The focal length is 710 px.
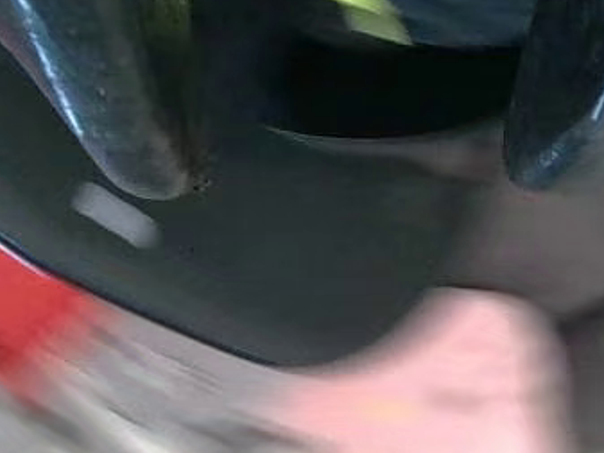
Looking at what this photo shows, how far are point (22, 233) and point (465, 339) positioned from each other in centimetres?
59.7

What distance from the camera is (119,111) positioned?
74 mm

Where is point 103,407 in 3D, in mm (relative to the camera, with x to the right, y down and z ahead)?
(-233, 213, 836)

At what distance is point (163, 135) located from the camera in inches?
3.25

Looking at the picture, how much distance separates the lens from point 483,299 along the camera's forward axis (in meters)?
0.87

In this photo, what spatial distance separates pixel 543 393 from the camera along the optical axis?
914mm

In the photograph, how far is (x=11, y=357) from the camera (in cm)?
83.1

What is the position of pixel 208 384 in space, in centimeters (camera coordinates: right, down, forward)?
(-10.8, 18.5, 82.8)

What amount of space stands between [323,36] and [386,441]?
62.9 cm

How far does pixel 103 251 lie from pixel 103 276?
16 millimetres

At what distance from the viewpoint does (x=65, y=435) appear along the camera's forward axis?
2.734 feet

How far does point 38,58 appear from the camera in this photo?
66mm

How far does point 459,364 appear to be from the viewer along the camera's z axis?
0.87 metres

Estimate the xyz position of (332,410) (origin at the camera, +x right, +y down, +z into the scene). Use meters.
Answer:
(0.039, 0.230, 0.874)

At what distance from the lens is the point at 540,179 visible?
92 millimetres
